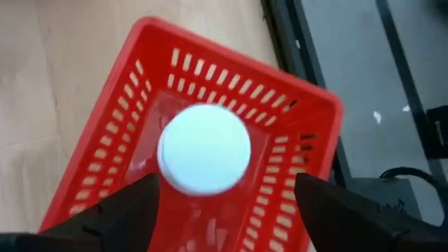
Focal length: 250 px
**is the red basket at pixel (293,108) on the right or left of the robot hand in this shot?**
Right.

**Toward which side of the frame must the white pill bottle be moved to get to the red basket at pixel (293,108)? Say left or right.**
Right.

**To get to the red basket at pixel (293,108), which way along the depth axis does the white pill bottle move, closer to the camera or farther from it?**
Farther.

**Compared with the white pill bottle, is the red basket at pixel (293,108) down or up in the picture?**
Up.

